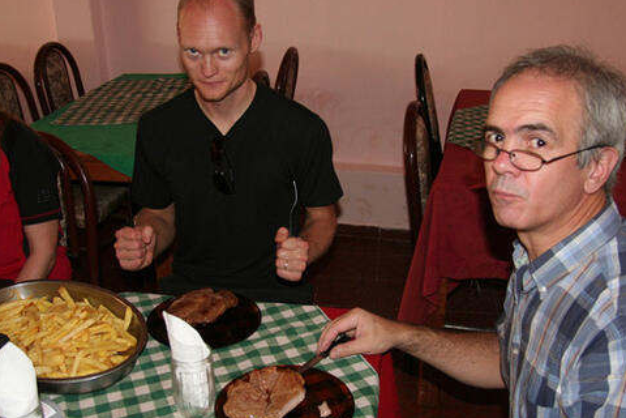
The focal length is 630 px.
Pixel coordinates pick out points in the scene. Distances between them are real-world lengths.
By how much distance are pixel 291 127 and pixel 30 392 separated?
1.30m

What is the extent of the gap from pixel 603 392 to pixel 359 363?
592 mm

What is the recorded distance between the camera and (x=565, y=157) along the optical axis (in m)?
1.31

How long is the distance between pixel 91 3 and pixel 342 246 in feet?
8.03

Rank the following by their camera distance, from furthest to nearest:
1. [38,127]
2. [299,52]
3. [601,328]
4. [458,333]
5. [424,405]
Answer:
[299,52] → [38,127] → [424,405] → [458,333] → [601,328]

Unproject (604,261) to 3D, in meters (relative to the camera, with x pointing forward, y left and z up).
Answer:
(1.28, -0.59, -0.11)

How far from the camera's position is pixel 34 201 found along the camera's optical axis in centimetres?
221

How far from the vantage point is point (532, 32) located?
4055 millimetres

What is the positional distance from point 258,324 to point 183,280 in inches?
29.7

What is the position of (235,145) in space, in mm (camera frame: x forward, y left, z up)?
(2189, 271, 220)

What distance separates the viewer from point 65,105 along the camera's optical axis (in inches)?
159

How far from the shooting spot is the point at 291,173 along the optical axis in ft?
7.39

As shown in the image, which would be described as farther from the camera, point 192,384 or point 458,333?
point 458,333

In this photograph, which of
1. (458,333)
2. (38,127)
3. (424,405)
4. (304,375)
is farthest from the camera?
(38,127)

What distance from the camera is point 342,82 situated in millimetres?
4429

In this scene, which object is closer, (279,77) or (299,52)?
(279,77)

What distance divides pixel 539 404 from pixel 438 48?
3259 millimetres

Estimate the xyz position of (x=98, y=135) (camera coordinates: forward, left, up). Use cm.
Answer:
(341, 117, 40)

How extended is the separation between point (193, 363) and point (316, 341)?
41 centimetres

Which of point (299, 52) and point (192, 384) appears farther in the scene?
point (299, 52)

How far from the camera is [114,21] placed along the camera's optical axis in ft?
15.1

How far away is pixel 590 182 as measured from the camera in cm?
135

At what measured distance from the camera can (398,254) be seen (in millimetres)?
4275
